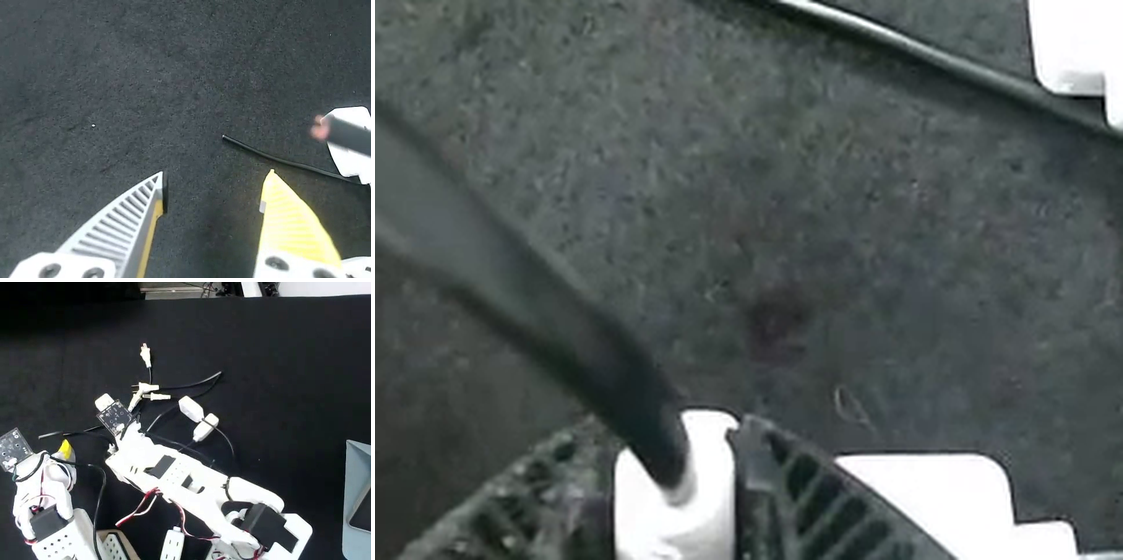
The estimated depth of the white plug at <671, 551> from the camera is 11.9 cm.
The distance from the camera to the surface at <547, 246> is 17.2 cm.
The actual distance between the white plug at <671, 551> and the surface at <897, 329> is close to 5.5 cm.
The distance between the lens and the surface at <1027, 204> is 16.3 cm.
